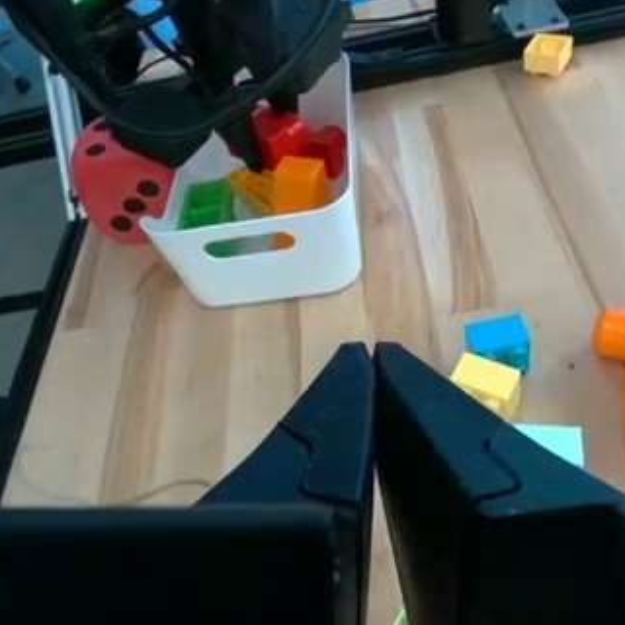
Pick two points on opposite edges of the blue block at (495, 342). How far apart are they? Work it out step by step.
Real size ≈ 3.4 cm
Edges: (465, 342), (530, 342)
Size in pixels = 530 - 465 = 65 px
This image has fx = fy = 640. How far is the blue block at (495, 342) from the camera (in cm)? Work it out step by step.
Distance from the camera = focal length * real size / size in pixels = 640 * 3.4 / 65 = 33.5 cm
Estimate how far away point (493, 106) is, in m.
0.54
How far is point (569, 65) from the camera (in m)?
0.56
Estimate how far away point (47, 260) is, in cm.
188.2
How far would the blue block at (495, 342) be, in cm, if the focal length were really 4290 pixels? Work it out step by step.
Distance from the camera = focal length * real size / size in pixels = 4290 * 3.4 / 65 = 224.4 cm
